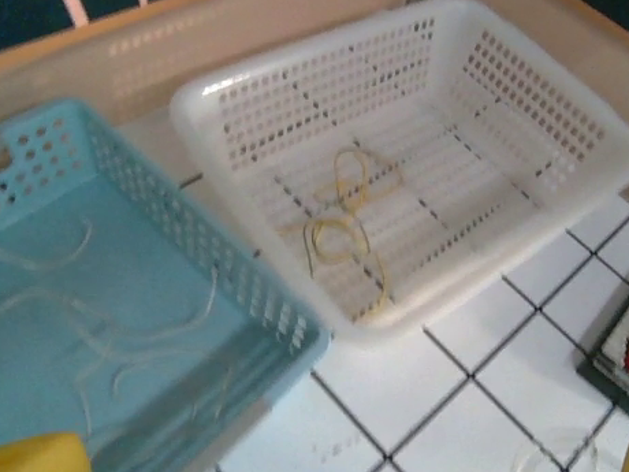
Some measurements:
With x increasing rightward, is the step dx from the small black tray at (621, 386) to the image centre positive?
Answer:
no
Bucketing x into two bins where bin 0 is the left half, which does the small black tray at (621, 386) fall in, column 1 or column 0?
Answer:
column 1
